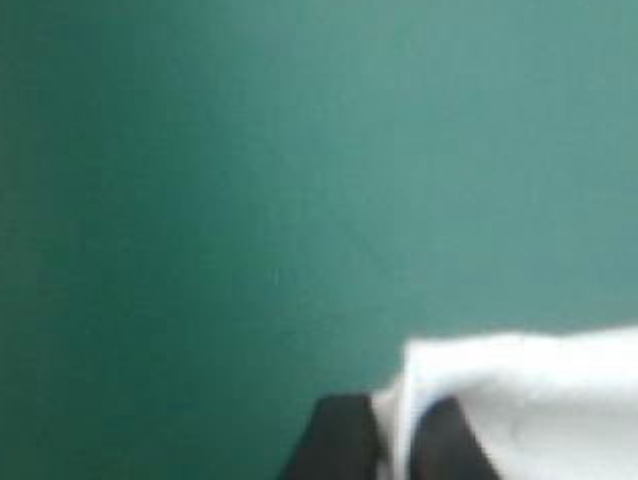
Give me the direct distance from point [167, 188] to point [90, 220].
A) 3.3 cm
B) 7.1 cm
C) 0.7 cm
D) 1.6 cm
A
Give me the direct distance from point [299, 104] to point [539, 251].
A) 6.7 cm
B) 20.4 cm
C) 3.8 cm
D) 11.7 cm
D
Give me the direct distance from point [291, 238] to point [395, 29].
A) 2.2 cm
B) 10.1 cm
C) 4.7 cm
B
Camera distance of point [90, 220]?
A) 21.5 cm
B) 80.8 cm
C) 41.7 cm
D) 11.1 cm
C
